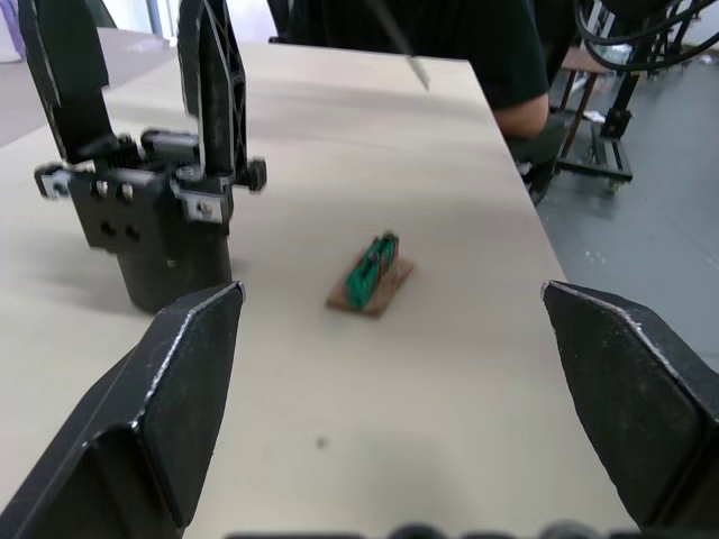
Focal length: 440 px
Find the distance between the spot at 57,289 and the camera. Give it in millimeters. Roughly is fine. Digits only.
207
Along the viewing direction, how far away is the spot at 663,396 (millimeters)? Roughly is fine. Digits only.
64
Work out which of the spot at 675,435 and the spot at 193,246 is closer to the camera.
spot at 675,435
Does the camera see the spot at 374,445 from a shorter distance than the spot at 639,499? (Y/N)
N
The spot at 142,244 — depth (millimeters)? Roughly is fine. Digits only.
166
